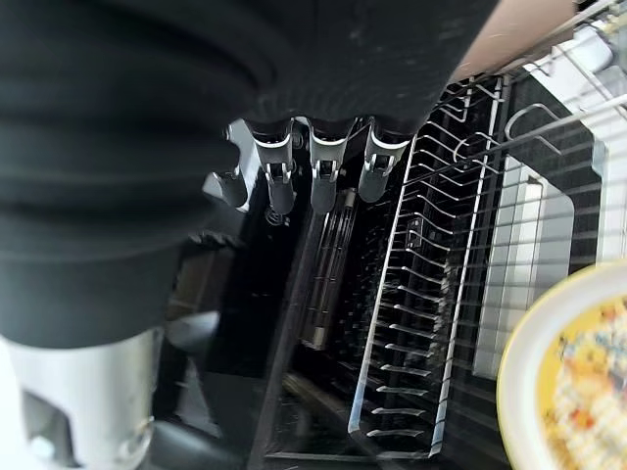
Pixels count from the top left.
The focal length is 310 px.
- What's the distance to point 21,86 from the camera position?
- The camera is 0.041m from point 21,86.
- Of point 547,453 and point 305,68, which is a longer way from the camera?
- Point 547,453 is the farther one.
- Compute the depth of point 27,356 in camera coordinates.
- Roughly 0.115m.
